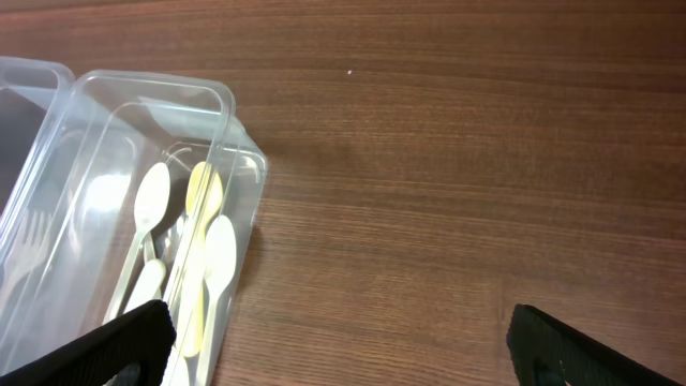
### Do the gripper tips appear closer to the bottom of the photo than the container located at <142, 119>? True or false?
True.

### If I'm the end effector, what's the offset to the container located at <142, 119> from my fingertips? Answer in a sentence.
Seen from the gripper's frame, the fingertips reach the container located at <142, 119> by moving 17.2 cm left, 0.4 cm up and 22.3 cm forward.

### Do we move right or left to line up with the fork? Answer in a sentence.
With the gripper as reference, the fork sits to the left.

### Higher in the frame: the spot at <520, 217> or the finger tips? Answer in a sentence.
In the frame, the spot at <520, 217> appears higher than the finger tips.

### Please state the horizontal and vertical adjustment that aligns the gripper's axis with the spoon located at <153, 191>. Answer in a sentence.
To line the gripper up with the spoon located at <153, 191> in its own frame, it should move 16.5 cm left and 5.5 cm down.

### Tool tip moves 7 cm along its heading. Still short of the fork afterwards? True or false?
True

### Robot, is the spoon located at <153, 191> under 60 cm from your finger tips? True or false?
True

